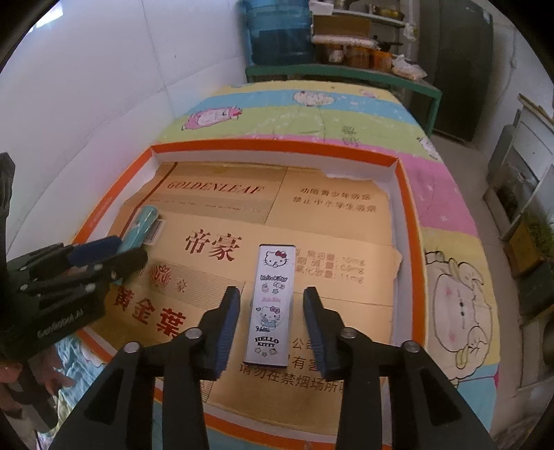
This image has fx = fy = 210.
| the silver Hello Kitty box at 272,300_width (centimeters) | 2.4 |
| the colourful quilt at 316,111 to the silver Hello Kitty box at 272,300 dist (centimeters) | 32.8 |
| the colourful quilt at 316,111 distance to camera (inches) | 12.5 |
